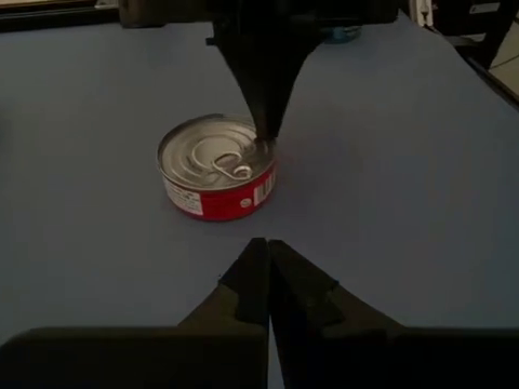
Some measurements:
The silver-lidded red tin: how wide? Measure in centimeters. Leave out the unit.
Answer:
7.7
How far does the camera sit from the silver-lidded red tin? Measure in centimeters. Leave out the unit.
Answer:
23.6
